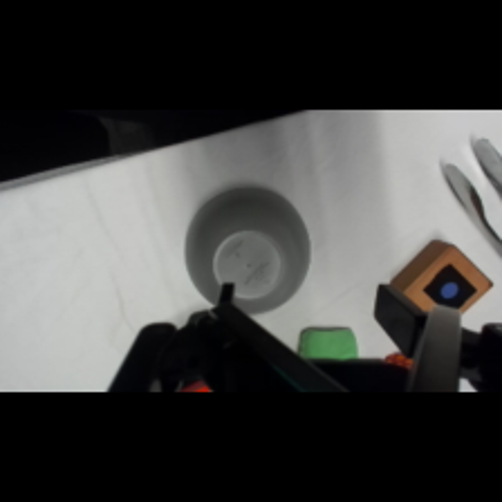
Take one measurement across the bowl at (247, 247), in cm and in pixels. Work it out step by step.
Physical size ≈ 15.7 cm
Edges: (187, 251), (310, 251)
Apparent size = 310 − 187 = 123 px
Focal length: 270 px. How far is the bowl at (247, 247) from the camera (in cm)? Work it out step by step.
Distance = focal length × physical size ÷ apparent size = 270 × 15.7 ÷ 123 = 34.5 cm
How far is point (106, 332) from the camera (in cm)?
40.1
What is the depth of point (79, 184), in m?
0.351
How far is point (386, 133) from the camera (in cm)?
34.9
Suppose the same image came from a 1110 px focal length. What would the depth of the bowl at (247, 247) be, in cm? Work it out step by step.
Distance = focal length × physical size ÷ apparent size = 1110 × 15.7 ÷ 123 = 141.7 cm
